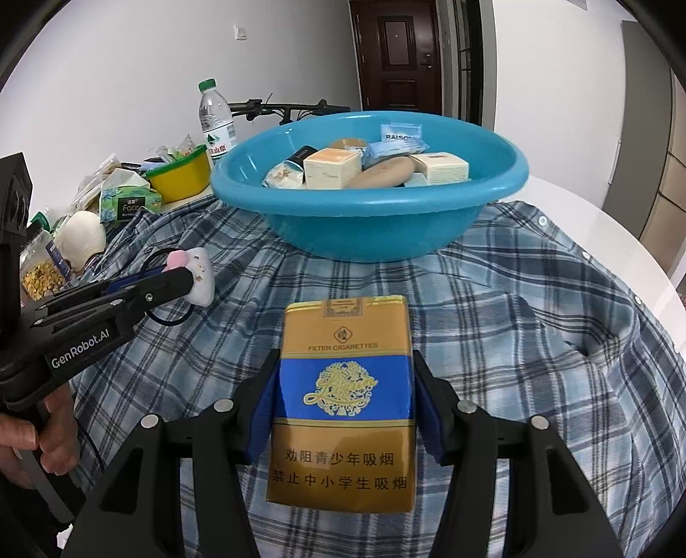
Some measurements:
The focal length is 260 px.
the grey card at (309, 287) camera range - Not found
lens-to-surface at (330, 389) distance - 9cm
